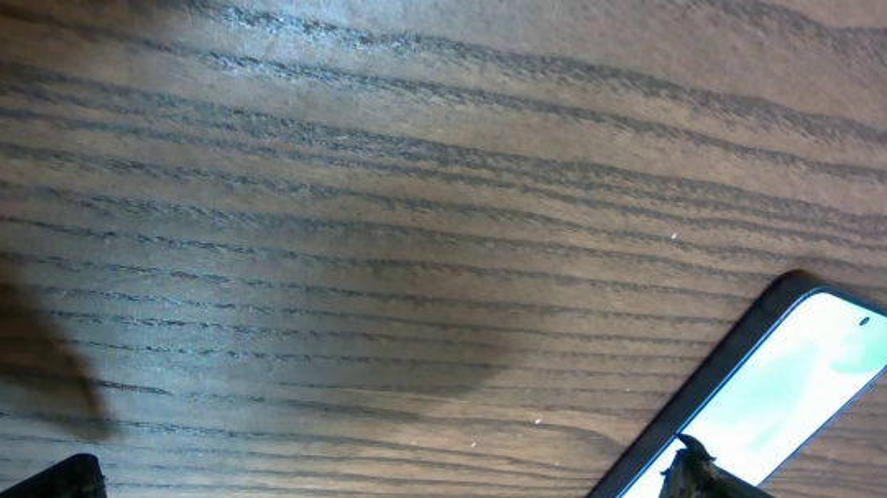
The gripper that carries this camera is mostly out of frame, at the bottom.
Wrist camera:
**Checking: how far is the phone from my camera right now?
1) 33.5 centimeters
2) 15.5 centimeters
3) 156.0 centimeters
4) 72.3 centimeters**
2)

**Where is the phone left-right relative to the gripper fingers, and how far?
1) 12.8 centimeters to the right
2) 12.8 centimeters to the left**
1)

